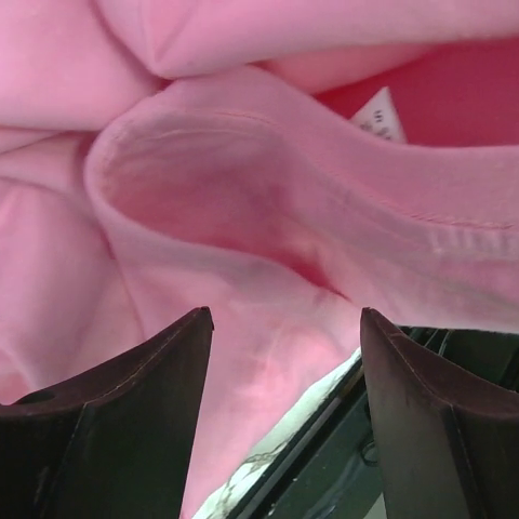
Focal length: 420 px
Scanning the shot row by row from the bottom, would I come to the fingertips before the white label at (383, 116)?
yes
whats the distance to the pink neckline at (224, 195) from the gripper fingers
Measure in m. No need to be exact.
about 0.05 metres
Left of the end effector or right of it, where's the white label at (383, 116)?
right
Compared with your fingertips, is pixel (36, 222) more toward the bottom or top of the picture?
top
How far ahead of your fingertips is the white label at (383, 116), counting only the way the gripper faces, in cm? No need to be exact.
about 3 centimetres
